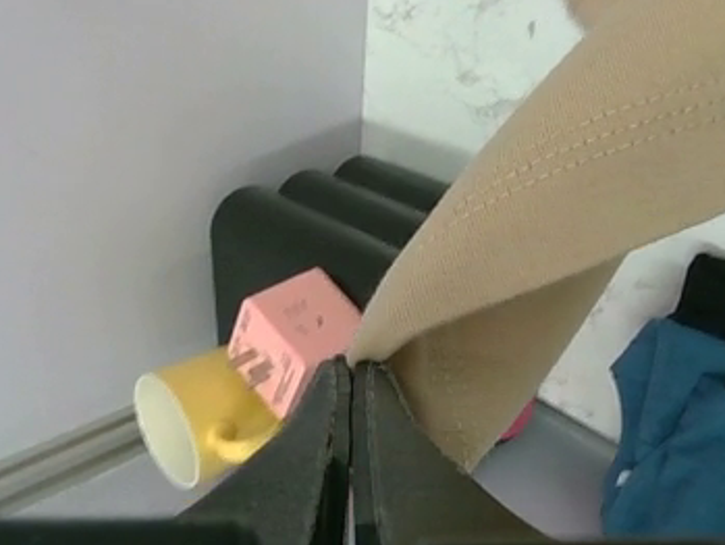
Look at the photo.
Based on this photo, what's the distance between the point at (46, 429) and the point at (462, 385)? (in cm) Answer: Just about 54.5 cm.
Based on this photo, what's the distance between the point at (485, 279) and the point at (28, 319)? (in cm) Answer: Just about 50.9 cm.
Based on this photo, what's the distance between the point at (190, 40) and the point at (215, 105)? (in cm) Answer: Just about 5.5 cm.
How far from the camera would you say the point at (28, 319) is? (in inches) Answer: Around 22.7 in.
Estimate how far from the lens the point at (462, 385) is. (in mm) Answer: Maybe 156 mm.
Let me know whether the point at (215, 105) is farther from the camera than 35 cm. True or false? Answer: True
